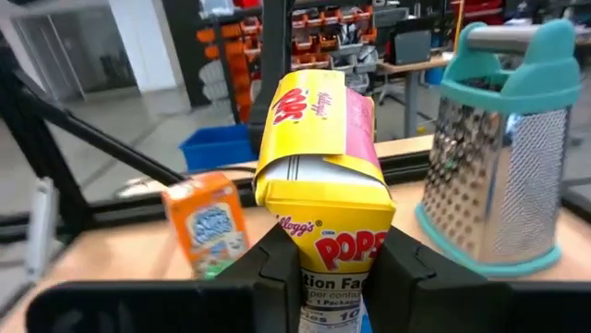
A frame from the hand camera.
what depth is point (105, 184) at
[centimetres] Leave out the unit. 258.4
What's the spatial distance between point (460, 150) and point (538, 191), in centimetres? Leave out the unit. 7.9
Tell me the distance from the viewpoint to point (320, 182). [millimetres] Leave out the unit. 75
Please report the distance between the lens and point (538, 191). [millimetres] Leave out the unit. 287
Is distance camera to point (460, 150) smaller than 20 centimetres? nope
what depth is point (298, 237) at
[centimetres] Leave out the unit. 7.7
